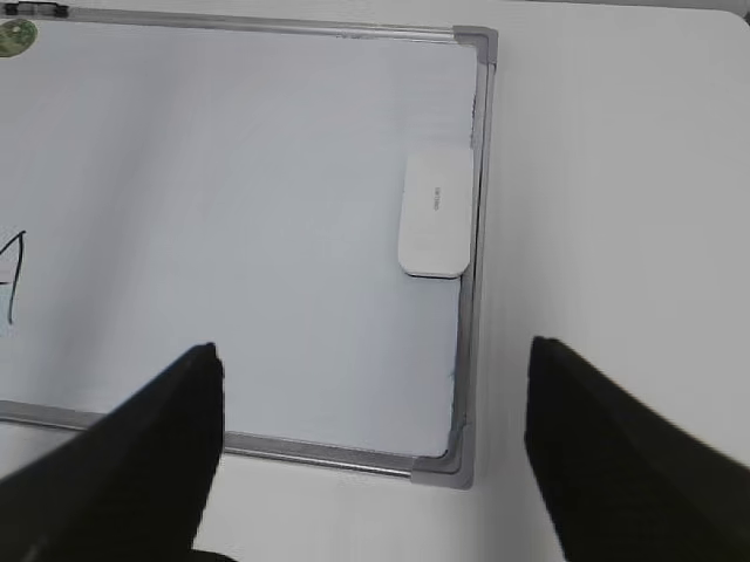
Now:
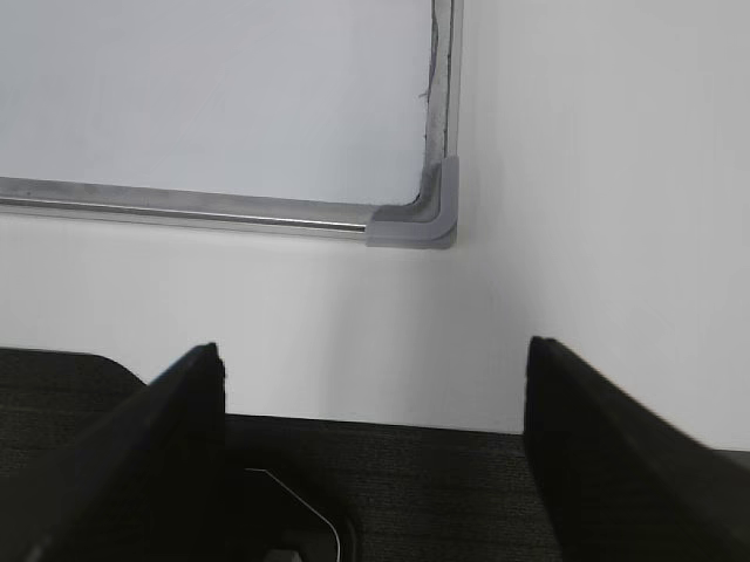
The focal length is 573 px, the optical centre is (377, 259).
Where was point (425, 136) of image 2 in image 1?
[452, 405]
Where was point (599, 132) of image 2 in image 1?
hidden
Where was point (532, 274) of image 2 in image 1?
[526, 515]
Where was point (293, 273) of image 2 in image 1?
[357, 503]
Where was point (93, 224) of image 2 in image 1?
[224, 458]
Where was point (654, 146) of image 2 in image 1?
hidden
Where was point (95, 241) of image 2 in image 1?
[225, 471]
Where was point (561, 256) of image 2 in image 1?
hidden
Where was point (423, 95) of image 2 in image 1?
[451, 375]
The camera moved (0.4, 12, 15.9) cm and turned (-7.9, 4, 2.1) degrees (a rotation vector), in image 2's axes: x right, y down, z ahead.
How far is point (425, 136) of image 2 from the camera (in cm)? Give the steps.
In image 1: (452, 405)
Lens distortion: small
Without the rotation = (452, 405) rotated by (7.9, -4, -2.1) degrees = (414, 320)
Shift in y = 320 - 136 = 184 px
Pixels from centre = 320 - 259 = 61 px
Depth = (focal length * move down - pixels from centre * move ahead) / shift = (573 * 12 - 61 * 15.9) / 184 = (6876 - 969.9) / 184 = 5906.1 / 184 = 32.1 cm
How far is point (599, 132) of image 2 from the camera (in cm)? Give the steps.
In image 1: hidden, so can't triangulate
Depth by eye ~ 32.6 cm
